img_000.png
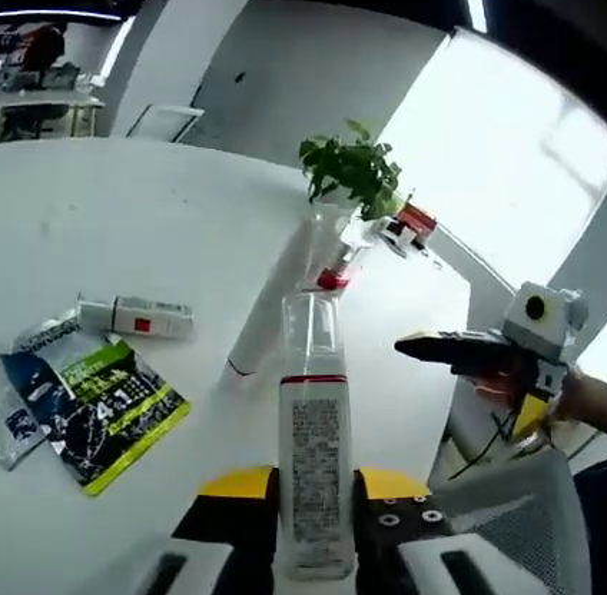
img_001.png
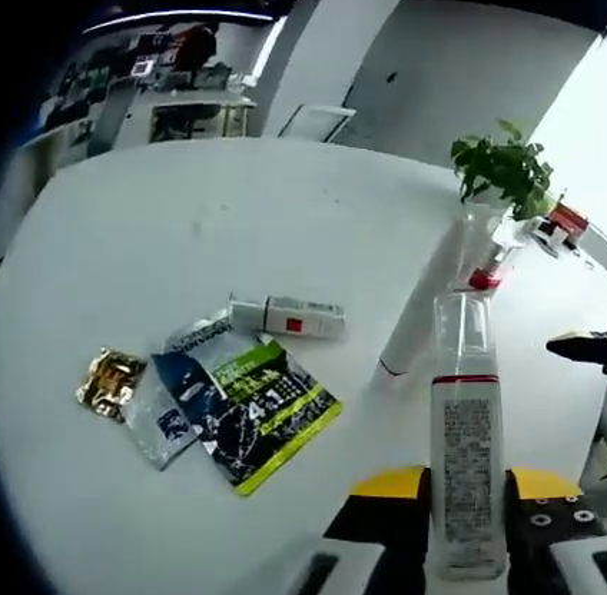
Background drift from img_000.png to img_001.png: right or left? Right
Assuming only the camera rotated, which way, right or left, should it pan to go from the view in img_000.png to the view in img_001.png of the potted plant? Left
